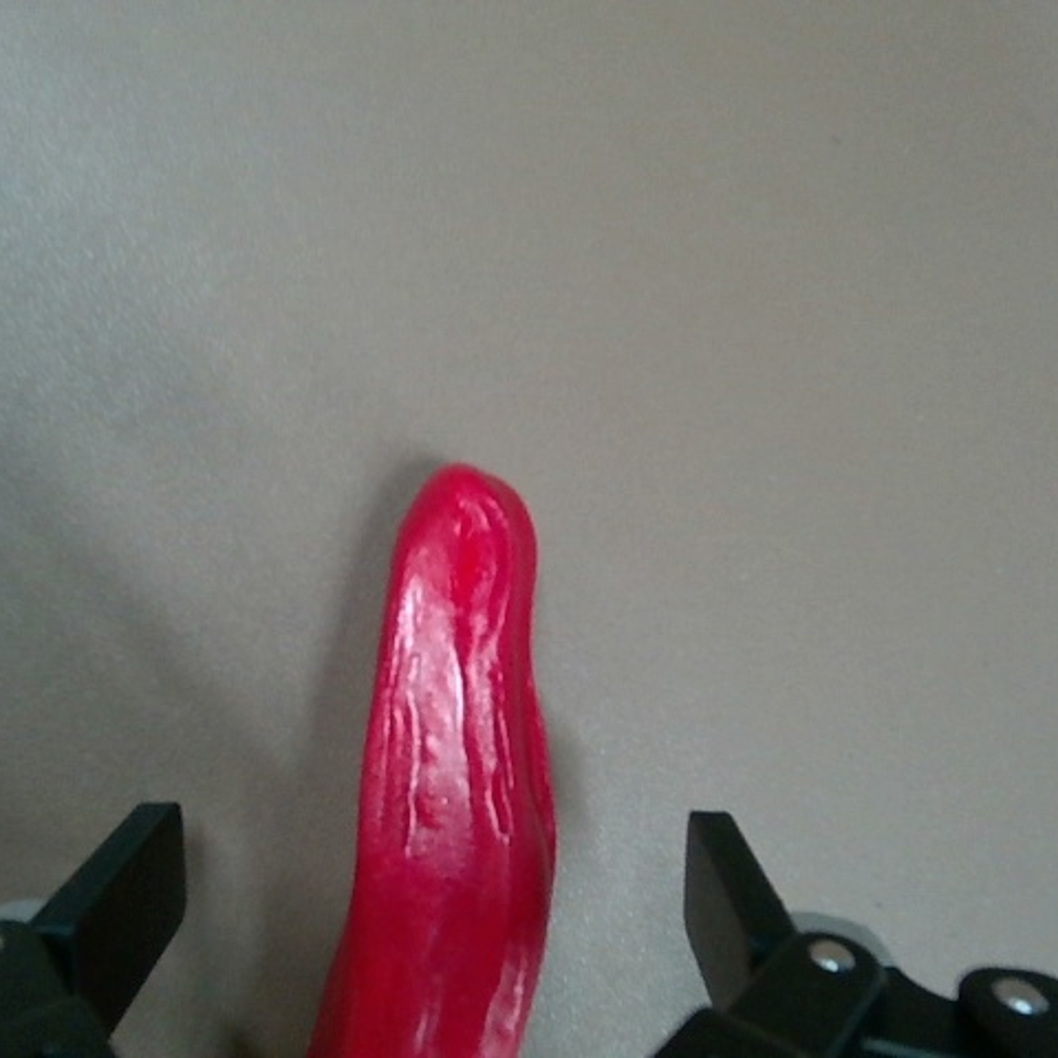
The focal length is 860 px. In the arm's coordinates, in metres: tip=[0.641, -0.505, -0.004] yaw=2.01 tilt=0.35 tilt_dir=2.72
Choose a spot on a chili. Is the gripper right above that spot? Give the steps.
Chili: at (463, 730)
Going straight down, the gripper lands at: (436, 861)
Error right in the picture ≈ 0.001 m
Error up in the picture ≈ 0.027 m
Picture right, in the arm's axes = (cos(yaw), sin(yaw)) = (cos(2.01), sin(2.01)) = (-0.425, 0.905)
Picture up, in the arm's axes = (-sin(yaw), cos(yaw)) = (-0.905, -0.425)
Move = error right × picture right + error up × picture up = 0.001 × (-0.425, 0.905) + 0.027 × (-0.905, -0.425) = (-0.025, -0.011) m
Target = tip + move = (0.641, -0.505) + (-0.025, -0.011) = (0.616, -0.516) m
Length of the move = √((-0.025)² + (-0.011)²) = 0.027 m
Lined up (within 0.02 m)? 0.027 ≥ 0.02, so no
